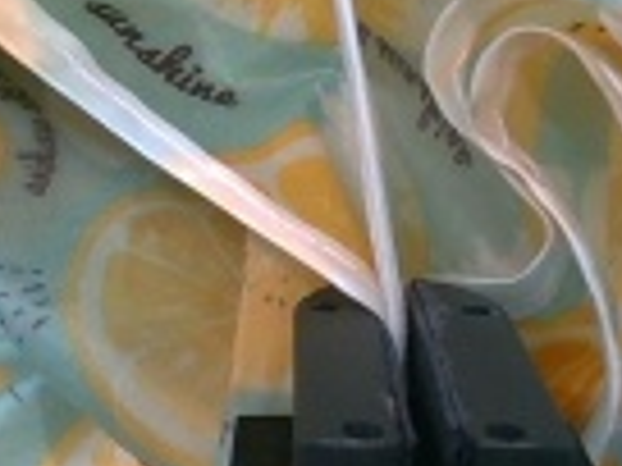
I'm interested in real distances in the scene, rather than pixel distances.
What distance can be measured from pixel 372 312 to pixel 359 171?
0.018 meters

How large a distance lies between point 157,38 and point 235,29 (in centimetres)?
1.0

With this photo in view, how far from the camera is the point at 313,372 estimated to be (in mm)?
89

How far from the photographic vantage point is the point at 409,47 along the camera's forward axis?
109mm

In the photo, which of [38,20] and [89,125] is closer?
[38,20]

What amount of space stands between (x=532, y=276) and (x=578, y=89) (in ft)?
0.068

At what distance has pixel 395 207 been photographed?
0.378 ft

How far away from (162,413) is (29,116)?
50mm

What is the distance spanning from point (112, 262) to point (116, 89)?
3.6cm

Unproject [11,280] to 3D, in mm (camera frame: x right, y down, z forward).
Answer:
(-41, 7, 135)

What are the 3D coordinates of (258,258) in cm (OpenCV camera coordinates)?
(-0.6, 0.3, 11.7)

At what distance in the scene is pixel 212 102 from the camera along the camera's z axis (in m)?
0.114

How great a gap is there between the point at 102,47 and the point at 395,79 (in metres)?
0.032

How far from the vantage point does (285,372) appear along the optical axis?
111 mm

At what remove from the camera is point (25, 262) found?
0.136 meters

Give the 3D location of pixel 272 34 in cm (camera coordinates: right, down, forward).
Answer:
(-0.4, -2.3, 11.7)

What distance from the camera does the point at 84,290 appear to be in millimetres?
132

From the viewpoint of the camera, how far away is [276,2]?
0.124 metres

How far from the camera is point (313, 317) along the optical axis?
10.1cm
